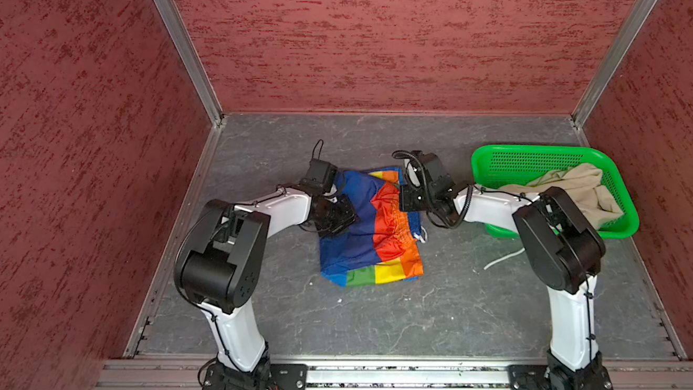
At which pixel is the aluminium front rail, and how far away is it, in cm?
(119, 383), 77.2 cm
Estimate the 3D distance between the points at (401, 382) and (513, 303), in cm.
30.4
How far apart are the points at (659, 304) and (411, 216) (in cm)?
63.0
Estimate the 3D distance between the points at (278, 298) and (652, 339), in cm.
82.5
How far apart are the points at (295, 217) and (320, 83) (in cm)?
59.9
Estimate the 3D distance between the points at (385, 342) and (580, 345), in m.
0.382
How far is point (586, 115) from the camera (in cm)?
125.0
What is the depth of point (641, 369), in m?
0.790
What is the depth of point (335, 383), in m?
0.765
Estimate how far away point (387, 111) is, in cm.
126.8
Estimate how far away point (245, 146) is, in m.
1.156
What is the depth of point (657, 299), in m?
0.926
